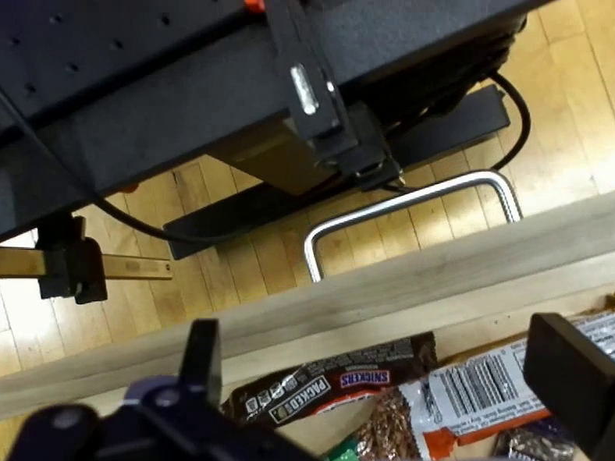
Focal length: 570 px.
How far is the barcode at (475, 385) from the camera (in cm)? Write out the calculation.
Real span ≈ 3.2 cm
Edges: (448, 396), (507, 373)
Span in the image = √((507 - 448)² + (396 - 373)²) = 63 px
Distance from the camera = focal length · real span / span in the image = 570 · 3.2 / 63 = 29.0 cm
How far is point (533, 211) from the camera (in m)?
0.946
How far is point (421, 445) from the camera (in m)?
0.307
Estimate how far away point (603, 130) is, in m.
0.915
